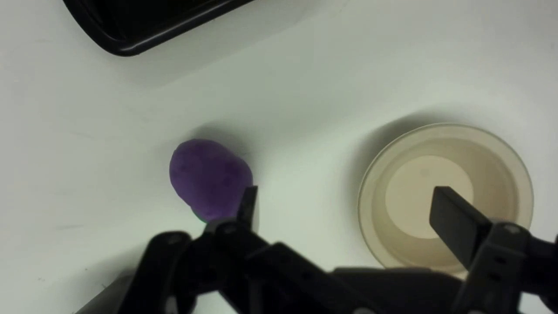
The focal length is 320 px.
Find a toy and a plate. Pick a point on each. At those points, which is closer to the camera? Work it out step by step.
Toy: pixel (209, 174), depth: about 27.8 cm
Plate: pixel (409, 196), depth: about 33.1 cm
Comparison: 27.8 < 33.1
Answer: toy
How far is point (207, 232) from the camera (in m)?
0.121
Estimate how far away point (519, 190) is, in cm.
28.8
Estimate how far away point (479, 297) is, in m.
0.075
